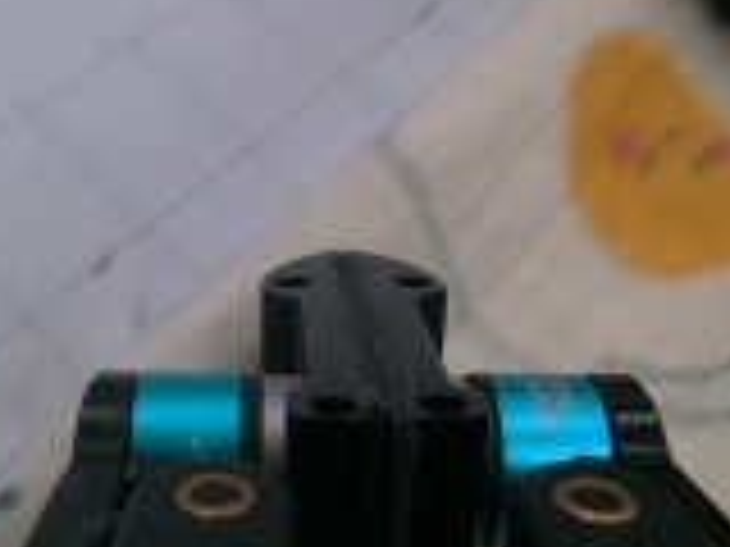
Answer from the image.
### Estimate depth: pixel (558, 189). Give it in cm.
14.6

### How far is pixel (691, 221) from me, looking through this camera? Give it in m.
0.149

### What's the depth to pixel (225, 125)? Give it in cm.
13.8

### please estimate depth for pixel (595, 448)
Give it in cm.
8.1

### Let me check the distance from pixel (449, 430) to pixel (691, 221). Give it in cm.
8.5

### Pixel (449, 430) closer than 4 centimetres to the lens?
nope

